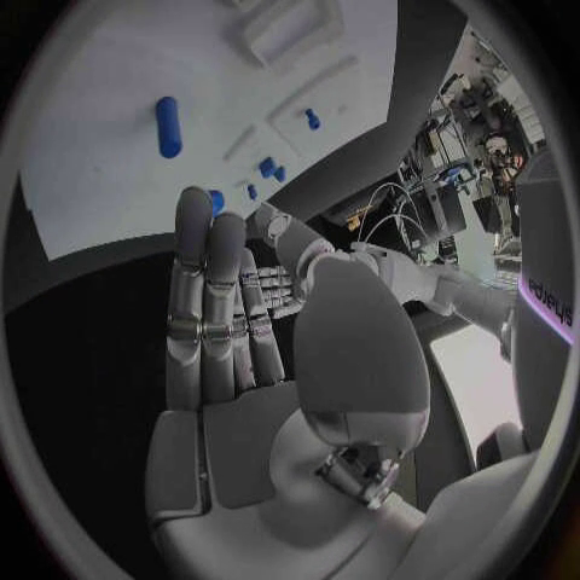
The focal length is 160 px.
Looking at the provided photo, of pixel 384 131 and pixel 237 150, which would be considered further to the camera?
pixel 384 131

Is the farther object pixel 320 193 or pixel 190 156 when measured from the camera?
pixel 320 193

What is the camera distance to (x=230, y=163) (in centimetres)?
18.5

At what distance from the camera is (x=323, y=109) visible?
5.93 inches

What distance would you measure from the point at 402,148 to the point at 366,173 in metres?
0.139

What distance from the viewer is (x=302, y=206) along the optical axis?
1.685 feet

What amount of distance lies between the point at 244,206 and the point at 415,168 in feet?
6.018

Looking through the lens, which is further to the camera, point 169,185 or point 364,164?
point 364,164

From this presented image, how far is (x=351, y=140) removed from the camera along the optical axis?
0.243 meters

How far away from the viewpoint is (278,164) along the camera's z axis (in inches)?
9.40

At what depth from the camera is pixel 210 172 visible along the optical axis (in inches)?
7.12

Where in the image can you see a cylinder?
(168, 127)

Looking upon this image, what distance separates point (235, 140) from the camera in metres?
0.153

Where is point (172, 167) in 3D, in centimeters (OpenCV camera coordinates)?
(-12.6, -10.9, 13.6)

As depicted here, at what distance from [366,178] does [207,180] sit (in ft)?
1.743

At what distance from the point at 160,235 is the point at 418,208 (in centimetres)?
150.0

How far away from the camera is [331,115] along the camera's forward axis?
6.49 inches

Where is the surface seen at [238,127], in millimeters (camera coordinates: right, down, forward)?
(-50, -139, 138)
